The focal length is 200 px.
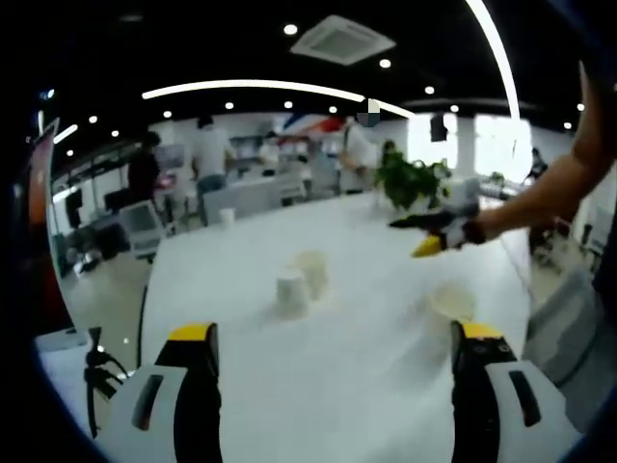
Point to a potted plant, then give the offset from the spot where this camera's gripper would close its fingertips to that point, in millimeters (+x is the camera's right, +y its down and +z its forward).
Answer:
(410, 181), offset (332, -276, 647)

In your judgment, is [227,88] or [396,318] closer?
[396,318]

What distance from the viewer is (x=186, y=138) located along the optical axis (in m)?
3.496

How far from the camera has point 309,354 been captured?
28.6 cm

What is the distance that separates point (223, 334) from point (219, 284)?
188 millimetres

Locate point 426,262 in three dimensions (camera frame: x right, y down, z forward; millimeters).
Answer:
(278, 73, 539)

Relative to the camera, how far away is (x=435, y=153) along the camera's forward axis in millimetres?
5051

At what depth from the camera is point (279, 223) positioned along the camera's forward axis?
3.065 ft

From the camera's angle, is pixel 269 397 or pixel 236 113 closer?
pixel 269 397

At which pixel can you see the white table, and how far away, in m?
(318, 386), 0.230 m

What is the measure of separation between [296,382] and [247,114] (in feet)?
18.255

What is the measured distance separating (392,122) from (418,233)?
652.1 cm

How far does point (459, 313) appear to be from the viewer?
21.2 cm

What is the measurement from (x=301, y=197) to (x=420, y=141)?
176.99 inches

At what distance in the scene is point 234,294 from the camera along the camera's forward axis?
0.430 metres

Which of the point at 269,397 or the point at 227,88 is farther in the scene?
the point at 227,88

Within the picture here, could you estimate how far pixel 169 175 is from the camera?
6.800 feet

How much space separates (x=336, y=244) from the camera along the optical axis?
2.238 feet

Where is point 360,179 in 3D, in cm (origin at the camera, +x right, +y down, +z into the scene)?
(25.7, -48.2, 167.1)

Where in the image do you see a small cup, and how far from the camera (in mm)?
[226, 218], 839 mm
